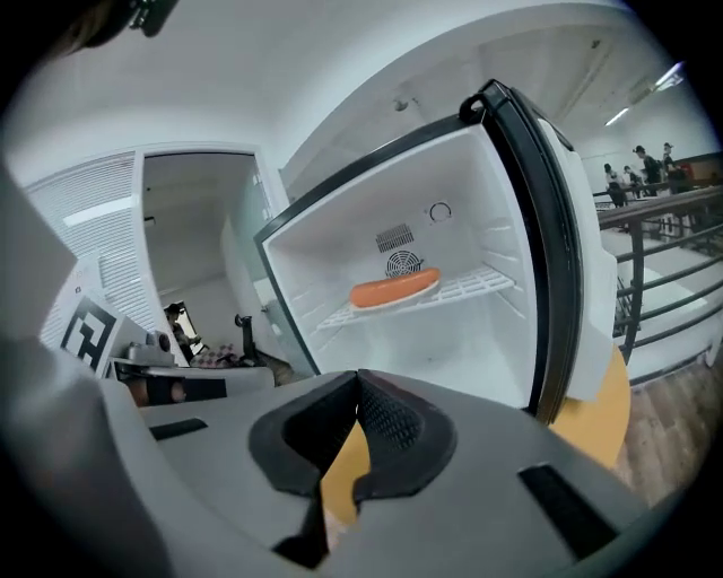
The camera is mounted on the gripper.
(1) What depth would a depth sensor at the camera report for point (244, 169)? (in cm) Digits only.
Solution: 126.2
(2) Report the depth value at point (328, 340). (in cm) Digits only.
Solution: 37.1
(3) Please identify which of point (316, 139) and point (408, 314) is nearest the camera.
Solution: point (408, 314)
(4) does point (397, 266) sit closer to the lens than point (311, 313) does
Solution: No.
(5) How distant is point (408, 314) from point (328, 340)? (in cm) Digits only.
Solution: 21.6
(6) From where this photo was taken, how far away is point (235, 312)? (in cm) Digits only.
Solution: 262.2
